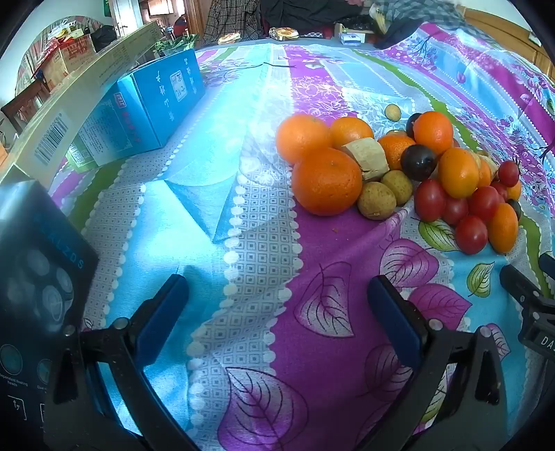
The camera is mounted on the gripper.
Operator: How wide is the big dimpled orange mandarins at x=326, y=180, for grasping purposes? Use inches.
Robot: 1.7 inches
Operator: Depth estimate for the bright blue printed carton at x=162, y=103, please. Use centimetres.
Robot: 17.3 centimetres
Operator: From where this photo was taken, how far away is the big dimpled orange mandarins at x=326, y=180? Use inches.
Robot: 4.5 inches
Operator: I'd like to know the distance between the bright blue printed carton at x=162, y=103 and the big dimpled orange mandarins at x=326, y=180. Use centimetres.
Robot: 18.2 centimetres
